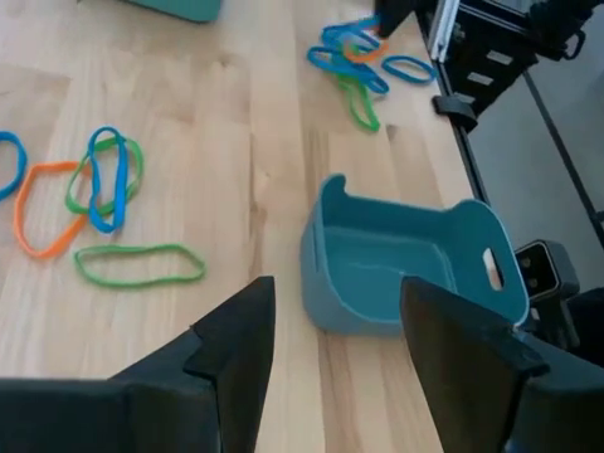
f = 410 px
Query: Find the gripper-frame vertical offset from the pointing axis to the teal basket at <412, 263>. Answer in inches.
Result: down 3.3 in
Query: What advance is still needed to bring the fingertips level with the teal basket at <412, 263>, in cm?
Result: roughly 21.0 cm
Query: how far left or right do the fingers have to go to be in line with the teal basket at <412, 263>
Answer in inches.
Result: right 3.1 in
